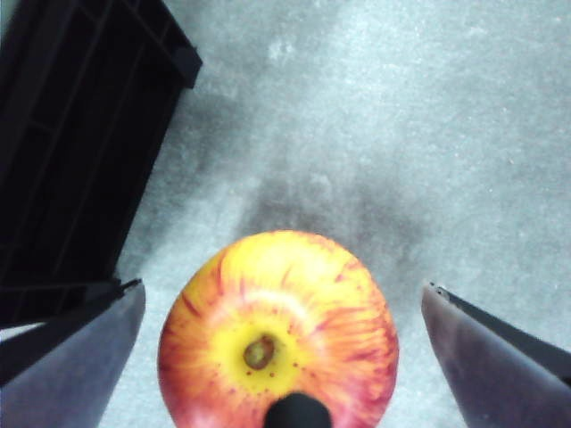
the plate rack at pixel (76, 152) to the apple at pixel (278, 333) dist: 0.089 m
range the point at (354, 195) to the point at (496, 33): 0.094 m
camera-to-apple at pixel (278, 333) distance: 0.105 m
the point at (237, 403) depth (from camera): 0.106 m
range the point at (489, 332) to the point at (153, 351): 0.132 m
the point at (489, 332) z-depth: 0.099 m
the plate rack at pixel (76, 152) distance to camera: 0.132 m
the point at (354, 195) depth estimate: 0.171 m
